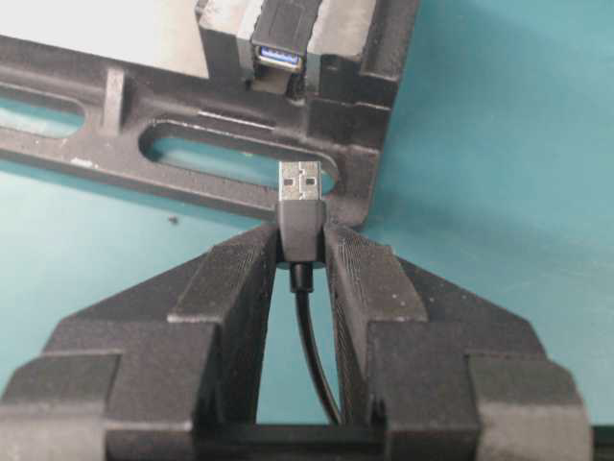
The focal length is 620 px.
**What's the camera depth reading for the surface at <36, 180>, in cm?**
25.1 cm

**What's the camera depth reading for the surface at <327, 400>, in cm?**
17.6 cm

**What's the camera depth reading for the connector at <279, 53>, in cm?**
20.7 cm

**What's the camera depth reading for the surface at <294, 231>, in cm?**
16.6 cm

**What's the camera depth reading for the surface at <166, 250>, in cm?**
23.5 cm

